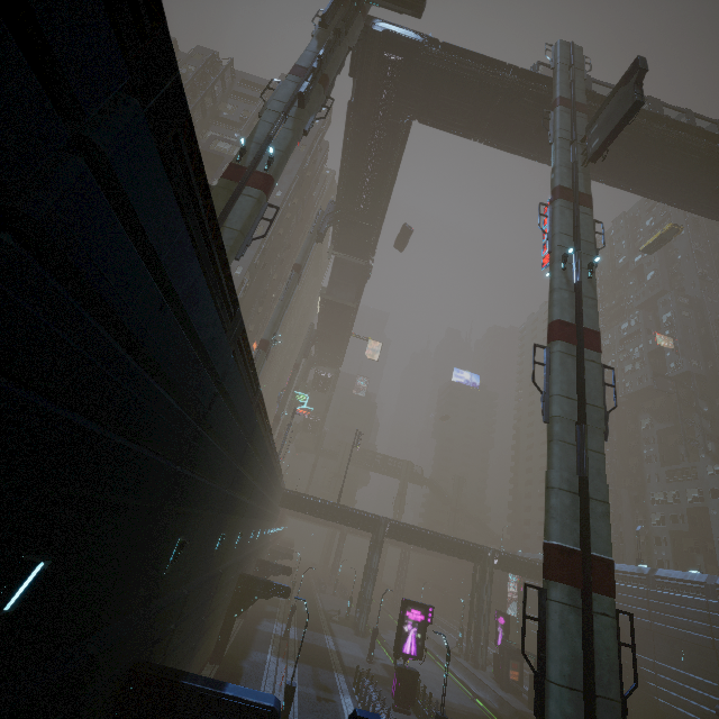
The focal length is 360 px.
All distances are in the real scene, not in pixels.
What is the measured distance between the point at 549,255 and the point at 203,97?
4704 centimetres

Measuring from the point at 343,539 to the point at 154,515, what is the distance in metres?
74.1

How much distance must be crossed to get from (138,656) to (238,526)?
10507mm

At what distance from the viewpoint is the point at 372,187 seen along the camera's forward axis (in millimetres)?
36969

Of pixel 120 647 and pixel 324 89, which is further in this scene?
pixel 324 89

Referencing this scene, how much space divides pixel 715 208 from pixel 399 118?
28363mm

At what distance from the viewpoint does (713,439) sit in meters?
48.0

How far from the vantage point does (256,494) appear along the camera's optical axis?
20.7m

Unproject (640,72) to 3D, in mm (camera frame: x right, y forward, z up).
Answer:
(13834, 17672, 14110)

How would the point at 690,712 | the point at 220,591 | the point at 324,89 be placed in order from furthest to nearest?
1. the point at 690,712
2. the point at 324,89
3. the point at 220,591

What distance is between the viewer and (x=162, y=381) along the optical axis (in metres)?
5.90

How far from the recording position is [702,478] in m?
48.7

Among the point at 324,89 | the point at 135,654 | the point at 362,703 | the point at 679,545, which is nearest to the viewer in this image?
the point at 135,654

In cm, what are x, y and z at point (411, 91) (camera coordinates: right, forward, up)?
(422, 2906, 2166)

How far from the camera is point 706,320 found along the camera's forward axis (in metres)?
54.9

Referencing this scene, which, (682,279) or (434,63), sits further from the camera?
(682,279)

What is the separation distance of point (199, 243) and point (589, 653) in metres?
14.8

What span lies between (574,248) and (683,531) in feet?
181

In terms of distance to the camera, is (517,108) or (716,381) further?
(716,381)

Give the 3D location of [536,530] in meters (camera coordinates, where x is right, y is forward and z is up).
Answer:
(38.79, 78.81, -37.56)

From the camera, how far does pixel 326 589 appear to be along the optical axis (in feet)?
214

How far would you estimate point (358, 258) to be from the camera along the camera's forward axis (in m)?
49.0

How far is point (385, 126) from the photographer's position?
31.5m
